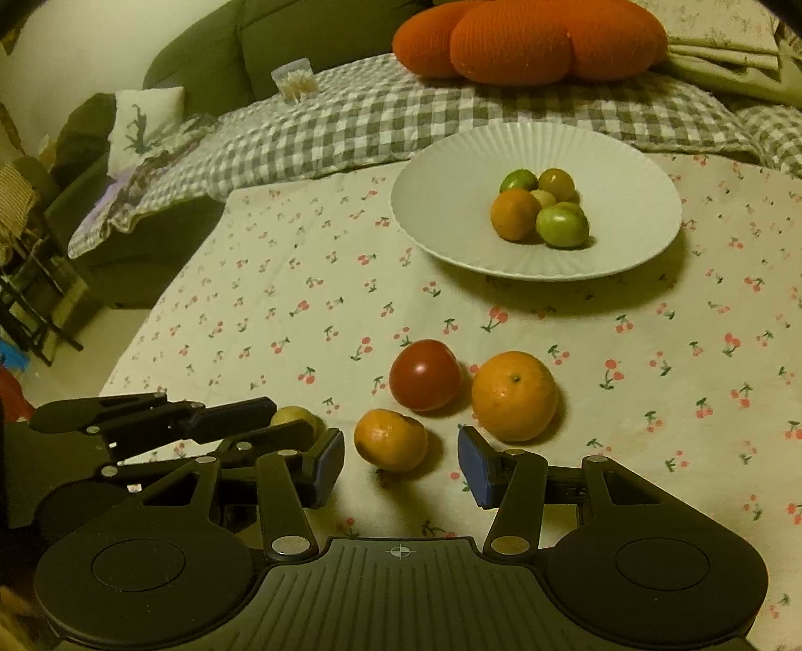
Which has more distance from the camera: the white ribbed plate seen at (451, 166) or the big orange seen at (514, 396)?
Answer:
The white ribbed plate
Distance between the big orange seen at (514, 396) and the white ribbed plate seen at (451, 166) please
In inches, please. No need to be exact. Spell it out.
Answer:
Nine inches
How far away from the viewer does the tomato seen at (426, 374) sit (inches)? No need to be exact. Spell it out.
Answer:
Seven inches
